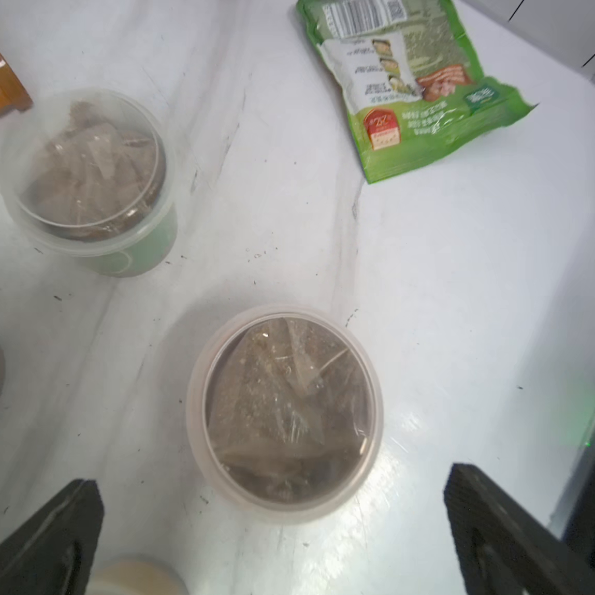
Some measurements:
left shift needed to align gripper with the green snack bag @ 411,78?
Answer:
nope
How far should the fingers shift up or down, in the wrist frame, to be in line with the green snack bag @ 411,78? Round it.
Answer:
0.10 meters up
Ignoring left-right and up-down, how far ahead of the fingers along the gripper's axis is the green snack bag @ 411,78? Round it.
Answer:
roughly 0.20 meters
